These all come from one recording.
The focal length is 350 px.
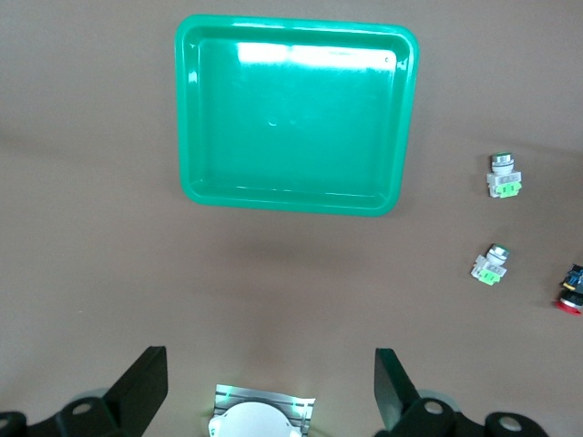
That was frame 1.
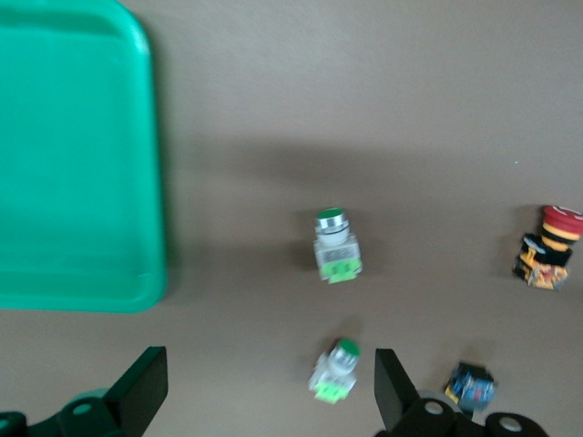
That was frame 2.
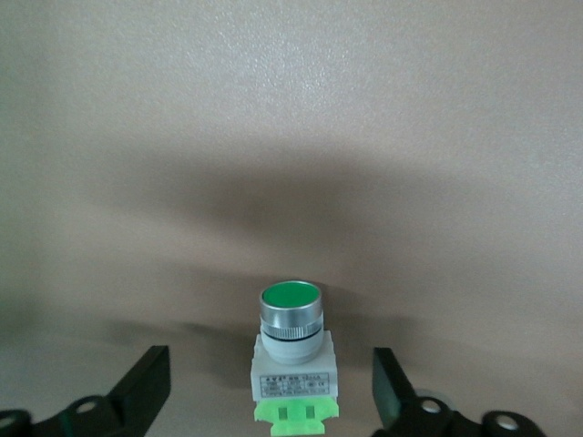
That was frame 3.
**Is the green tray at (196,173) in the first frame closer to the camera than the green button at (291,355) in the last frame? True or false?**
false

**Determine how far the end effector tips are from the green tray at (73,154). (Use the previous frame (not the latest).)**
10.6 inches

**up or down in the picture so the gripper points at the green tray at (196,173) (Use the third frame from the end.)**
up

